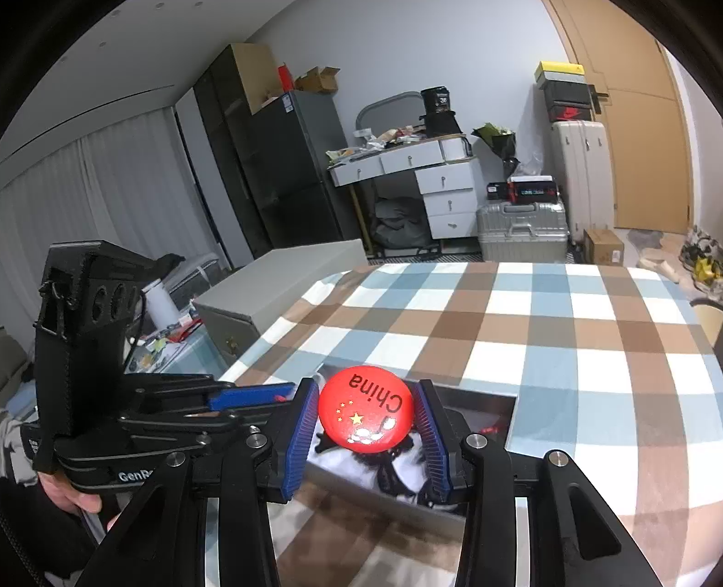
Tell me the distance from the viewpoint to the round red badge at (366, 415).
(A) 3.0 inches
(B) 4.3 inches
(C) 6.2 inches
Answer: (B) 4.3 inches
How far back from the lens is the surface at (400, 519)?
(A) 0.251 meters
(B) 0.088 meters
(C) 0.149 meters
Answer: (C) 0.149 meters
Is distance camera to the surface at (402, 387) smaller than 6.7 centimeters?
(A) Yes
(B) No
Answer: (B) No
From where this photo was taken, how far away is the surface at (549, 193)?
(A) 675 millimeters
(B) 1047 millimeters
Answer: (B) 1047 millimeters
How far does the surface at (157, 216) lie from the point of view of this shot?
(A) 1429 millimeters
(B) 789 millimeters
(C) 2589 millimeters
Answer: (C) 2589 millimeters
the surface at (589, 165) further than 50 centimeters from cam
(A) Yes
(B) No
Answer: (A) Yes
